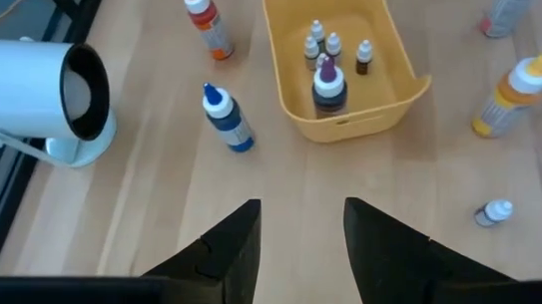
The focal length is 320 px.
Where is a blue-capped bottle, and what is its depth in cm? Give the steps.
Pixel: (223, 110)
Endpoints: (214, 125), (239, 108)
Apparent span = sqrt((239 - 214)^2 + (125 - 108)^2) = 30 px
Real span: about 3.2 cm
Distance = focal length * real span / apparent span = 320 * 3.2 / 30 = 34.1 cm
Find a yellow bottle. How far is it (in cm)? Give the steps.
Pixel: (522, 85)
Endpoints: (503, 77), (530, 106)
Apparent span = sqrt((530 - 503)^2 + (106 - 77)^2) = 40 px
Real span: about 3.5 cm
Distance = focal length * real span / apparent span = 320 * 3.5 / 40 = 28.0 cm
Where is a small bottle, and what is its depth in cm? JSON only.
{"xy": [493, 213], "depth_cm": 28.8}
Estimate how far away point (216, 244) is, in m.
0.07
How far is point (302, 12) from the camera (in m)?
0.42
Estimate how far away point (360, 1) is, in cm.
41.4
